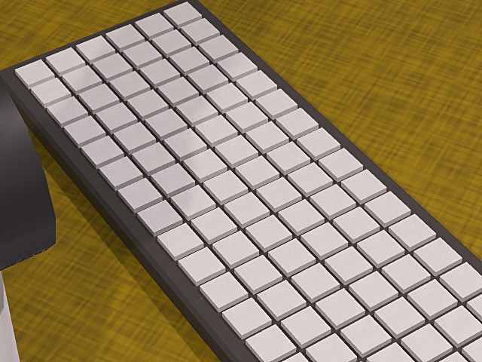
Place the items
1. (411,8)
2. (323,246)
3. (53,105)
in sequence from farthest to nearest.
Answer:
(411,8) → (53,105) → (323,246)

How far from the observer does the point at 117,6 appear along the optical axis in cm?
78.1

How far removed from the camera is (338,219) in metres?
0.624

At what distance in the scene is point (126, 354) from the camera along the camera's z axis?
1.935 feet

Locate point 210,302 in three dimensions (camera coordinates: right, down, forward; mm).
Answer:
(-14, 55, 591)

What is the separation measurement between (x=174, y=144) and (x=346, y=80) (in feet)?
0.394

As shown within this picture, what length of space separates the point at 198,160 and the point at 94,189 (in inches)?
2.14

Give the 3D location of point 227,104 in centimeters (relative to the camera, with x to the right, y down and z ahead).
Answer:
(-0.7, -4.1, 68.6)

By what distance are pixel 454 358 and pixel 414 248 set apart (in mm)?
69

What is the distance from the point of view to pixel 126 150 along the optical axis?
66.4 centimetres

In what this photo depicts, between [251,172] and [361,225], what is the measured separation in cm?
6.5

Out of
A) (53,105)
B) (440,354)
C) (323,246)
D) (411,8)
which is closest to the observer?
(440,354)

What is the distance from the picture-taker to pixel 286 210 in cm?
62.9

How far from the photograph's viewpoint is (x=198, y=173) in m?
0.648

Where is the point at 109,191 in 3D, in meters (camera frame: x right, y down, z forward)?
(-0.065, 0.005, 0.644)

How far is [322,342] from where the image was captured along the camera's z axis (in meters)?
0.570

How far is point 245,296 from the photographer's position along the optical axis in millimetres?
591

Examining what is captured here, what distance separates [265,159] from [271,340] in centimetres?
11.7

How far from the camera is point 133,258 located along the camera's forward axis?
0.633 meters

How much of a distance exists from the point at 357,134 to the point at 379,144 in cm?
1.4

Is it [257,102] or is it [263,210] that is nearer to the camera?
[263,210]

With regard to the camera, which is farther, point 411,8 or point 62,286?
point 411,8

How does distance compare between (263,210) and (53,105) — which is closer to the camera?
(263,210)
